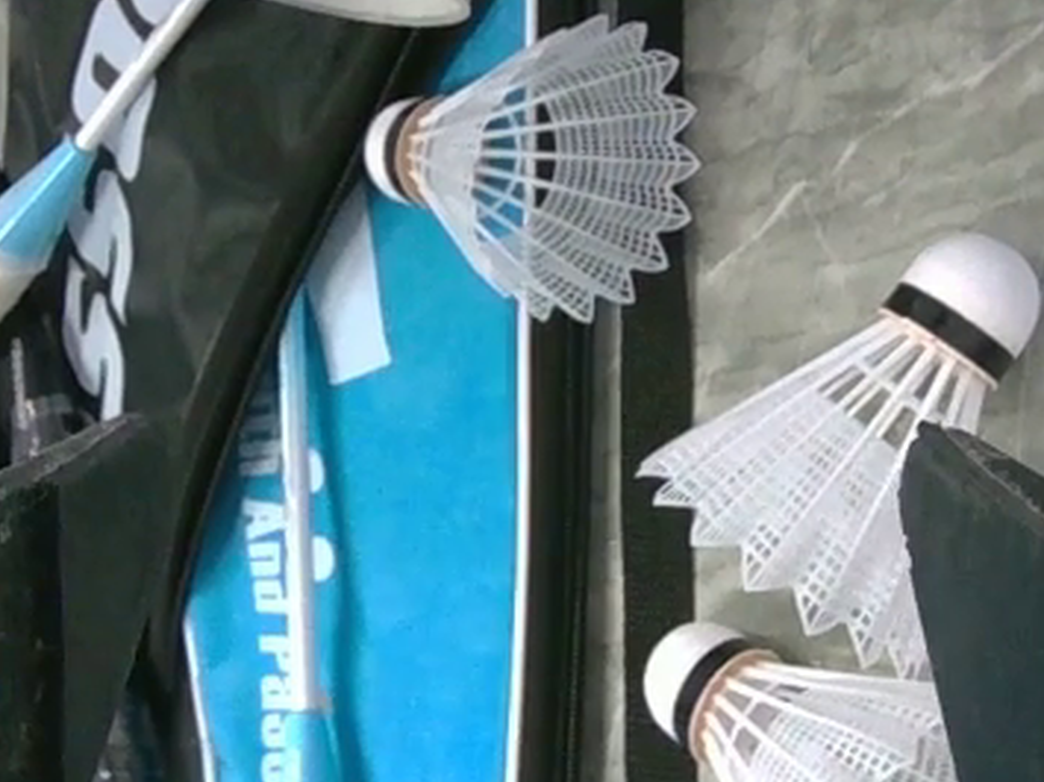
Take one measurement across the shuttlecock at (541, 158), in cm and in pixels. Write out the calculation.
Real size ~ 5.5 cm
Endpoints: (499, 64), (603, 298)
Size in pixels = sqrt((603 - 499)**2 + (298 - 64)**2) = 256 px
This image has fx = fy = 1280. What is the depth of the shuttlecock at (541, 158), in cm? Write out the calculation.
Depth = focal length * real size / size in pixels = 1280 * 5.5 / 256 = 27.5 cm
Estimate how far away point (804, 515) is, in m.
0.230
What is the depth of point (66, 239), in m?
0.421
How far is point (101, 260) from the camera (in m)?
0.404
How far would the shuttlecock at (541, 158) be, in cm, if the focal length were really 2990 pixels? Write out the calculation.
Depth = focal length * real size / size in pixels = 2990 * 5.5 / 256 = 64.2 cm
